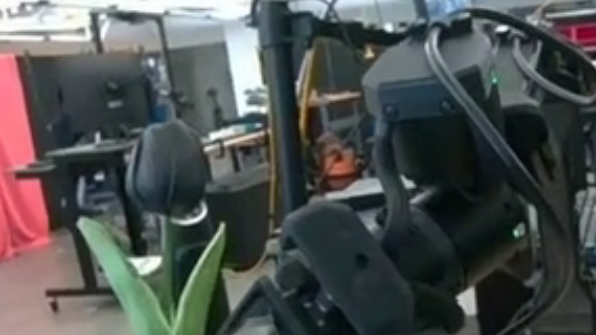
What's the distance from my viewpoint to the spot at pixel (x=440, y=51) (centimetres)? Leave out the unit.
31.8

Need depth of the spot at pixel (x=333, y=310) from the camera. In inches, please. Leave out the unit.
11.4

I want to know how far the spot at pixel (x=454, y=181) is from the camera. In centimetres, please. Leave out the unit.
33.2

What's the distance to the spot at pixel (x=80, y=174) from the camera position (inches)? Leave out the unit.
175.5

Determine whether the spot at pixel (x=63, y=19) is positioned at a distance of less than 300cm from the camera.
No.

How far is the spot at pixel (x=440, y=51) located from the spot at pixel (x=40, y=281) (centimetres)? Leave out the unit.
524.7

